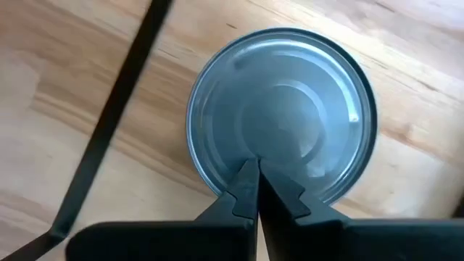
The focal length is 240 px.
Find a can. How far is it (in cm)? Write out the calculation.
Position in the image: (280, 109)
Opposite edges: (188, 106), (376, 121)
Size in pixels = sqrt((376 - 188)^2 + (121 - 106)^2) = 189 px
Physical size: about 9.3 cm
Depth = focal length * physical size / size in pixels = 240 * 9.3 / 189 = 11.8 cm
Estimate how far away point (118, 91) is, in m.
0.13
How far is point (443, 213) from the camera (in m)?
0.14
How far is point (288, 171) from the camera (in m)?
0.12
